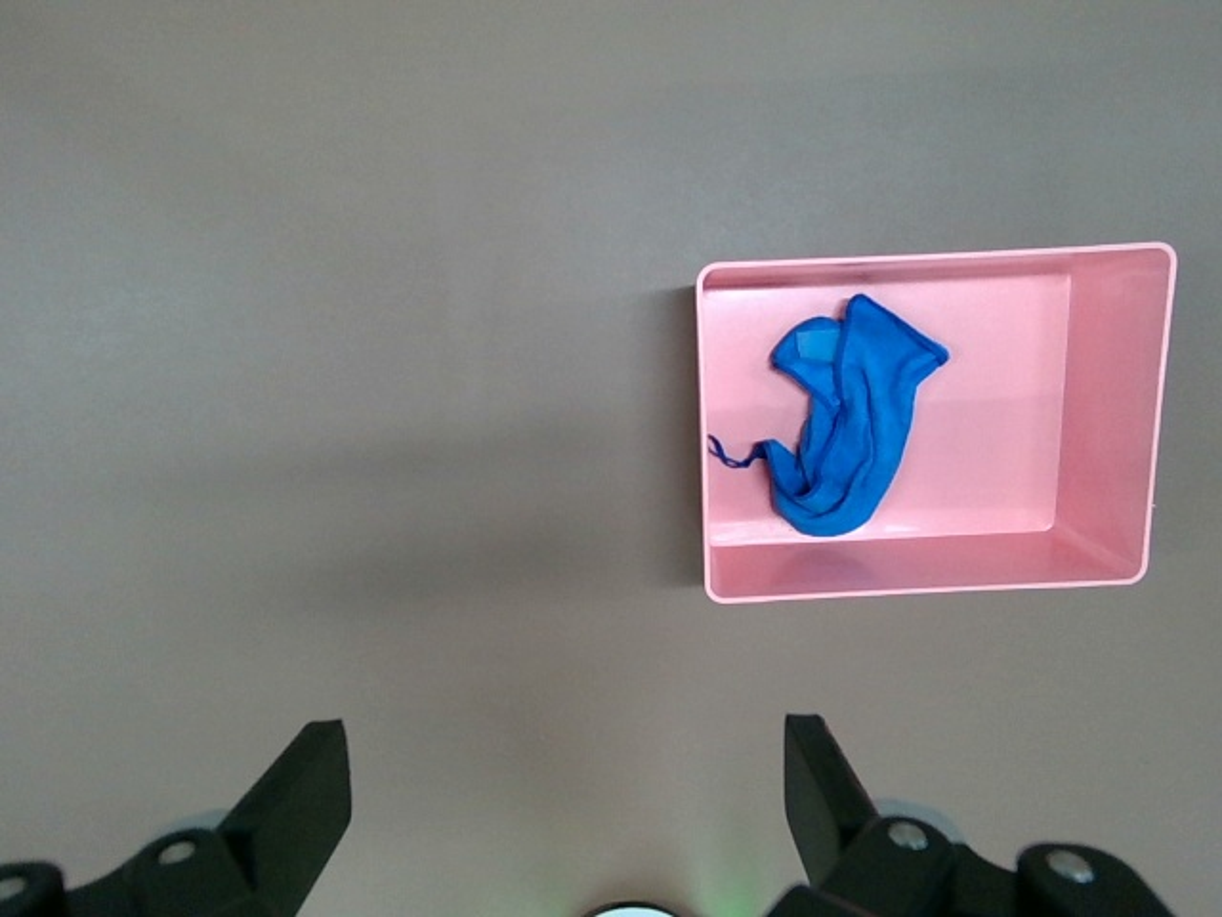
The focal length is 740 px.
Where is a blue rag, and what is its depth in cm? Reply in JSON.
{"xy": [850, 430], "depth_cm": 58.9}
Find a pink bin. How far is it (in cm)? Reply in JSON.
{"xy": [1011, 423], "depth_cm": 61.0}
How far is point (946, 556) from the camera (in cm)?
59.1
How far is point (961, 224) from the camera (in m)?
0.580
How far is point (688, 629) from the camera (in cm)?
64.9
